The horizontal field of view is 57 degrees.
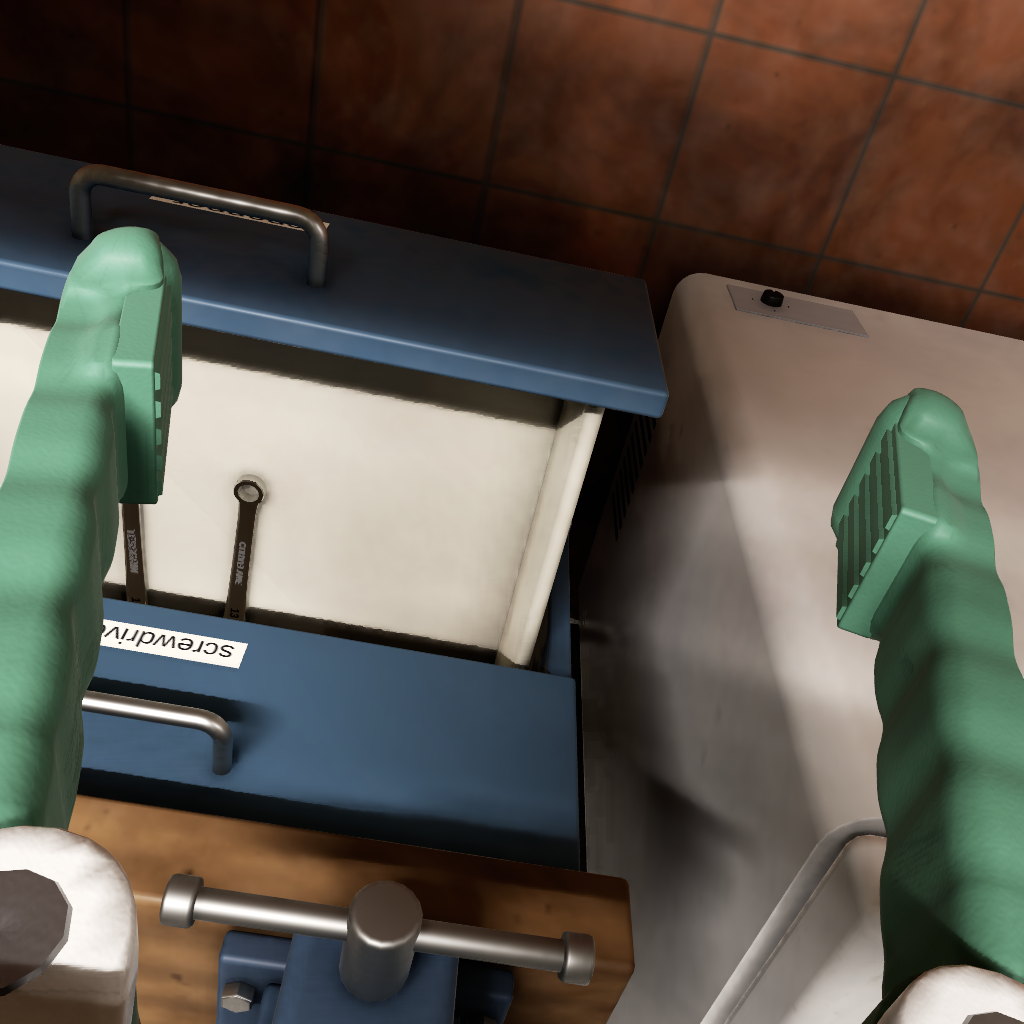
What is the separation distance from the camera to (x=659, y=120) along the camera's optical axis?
102.7 centimetres

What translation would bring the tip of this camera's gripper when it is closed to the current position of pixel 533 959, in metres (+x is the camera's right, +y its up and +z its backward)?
(0.004, -0.169, -0.132)

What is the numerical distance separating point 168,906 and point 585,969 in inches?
5.29

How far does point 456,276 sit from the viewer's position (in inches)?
21.21

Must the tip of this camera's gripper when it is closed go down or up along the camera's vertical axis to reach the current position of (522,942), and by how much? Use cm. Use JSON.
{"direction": "down", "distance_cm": 16.4}

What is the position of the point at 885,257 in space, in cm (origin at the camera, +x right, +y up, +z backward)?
(43.8, 29.9, -110.6)

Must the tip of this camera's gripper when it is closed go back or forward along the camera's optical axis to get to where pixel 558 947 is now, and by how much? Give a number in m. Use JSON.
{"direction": "forward", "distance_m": 0.135}

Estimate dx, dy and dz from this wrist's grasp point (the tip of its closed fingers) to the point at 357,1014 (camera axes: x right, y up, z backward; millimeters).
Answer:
(-54, -189, -135)

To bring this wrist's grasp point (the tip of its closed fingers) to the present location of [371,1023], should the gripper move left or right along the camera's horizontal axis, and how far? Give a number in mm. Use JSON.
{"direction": "left", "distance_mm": 49}

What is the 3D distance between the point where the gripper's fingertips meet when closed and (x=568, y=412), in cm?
41.0

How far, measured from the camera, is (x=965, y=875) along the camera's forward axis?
9.2 cm

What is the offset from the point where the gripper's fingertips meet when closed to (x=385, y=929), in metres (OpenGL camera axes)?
(-0.043, -0.155, -0.122)

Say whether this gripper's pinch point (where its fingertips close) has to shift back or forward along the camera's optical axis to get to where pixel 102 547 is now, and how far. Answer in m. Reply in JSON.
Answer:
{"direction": "back", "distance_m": 0.053}

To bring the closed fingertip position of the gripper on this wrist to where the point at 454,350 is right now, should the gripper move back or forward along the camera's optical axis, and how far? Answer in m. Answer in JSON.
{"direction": "forward", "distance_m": 0.290}

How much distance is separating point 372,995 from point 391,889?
0.036 meters

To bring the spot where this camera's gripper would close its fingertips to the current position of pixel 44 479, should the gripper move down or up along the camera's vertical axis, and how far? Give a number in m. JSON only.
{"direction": "down", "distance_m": 0.019}

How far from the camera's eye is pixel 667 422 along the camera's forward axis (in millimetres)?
1000

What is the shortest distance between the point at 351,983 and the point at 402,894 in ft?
0.114

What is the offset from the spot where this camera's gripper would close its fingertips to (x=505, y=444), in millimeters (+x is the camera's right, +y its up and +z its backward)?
(-8, 23, -462)

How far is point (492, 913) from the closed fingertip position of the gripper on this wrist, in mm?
297
